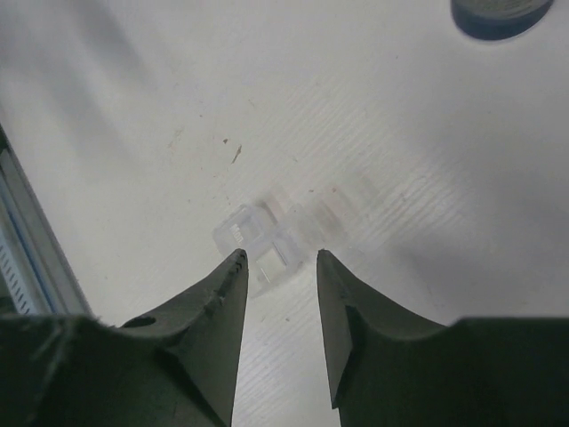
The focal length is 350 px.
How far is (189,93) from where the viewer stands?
298mm

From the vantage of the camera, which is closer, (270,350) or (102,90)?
(270,350)

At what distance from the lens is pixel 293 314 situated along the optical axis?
0.249 m

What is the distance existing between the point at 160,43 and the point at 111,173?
134mm

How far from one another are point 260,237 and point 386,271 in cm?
9.6

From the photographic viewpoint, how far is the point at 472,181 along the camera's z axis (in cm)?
19.8

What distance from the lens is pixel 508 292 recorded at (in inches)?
7.44

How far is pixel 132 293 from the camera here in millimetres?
327

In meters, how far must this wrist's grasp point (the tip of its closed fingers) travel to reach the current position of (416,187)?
0.109

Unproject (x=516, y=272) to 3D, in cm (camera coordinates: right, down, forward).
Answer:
(12.6, 3.1, 18.7)

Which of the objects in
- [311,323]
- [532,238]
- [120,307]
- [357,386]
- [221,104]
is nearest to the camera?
[357,386]

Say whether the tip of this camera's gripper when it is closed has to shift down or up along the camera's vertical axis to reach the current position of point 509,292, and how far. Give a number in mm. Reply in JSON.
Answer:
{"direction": "down", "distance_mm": 24}

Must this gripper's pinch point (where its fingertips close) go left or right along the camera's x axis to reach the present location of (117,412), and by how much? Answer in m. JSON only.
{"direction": "left", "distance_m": 0.019}

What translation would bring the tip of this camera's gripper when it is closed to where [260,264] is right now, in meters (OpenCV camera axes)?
(-0.017, 0.019, 0.113)

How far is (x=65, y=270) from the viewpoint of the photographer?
38.0 cm

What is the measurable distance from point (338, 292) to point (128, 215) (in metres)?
0.288

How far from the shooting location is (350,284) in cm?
10.2

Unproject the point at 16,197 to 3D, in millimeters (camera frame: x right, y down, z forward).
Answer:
(-338, -23, 429)

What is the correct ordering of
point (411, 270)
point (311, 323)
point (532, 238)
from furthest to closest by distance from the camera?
point (311, 323) > point (411, 270) > point (532, 238)

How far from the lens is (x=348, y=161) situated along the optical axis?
0.762 ft

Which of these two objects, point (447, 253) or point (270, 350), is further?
point (270, 350)

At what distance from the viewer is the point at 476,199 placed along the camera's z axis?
7.75 inches

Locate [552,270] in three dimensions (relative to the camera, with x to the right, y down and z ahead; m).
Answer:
(0.140, 0.029, 0.180)

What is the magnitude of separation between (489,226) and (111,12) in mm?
392

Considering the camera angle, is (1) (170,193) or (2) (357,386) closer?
(2) (357,386)

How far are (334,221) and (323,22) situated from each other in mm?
140

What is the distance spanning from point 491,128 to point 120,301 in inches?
13.30
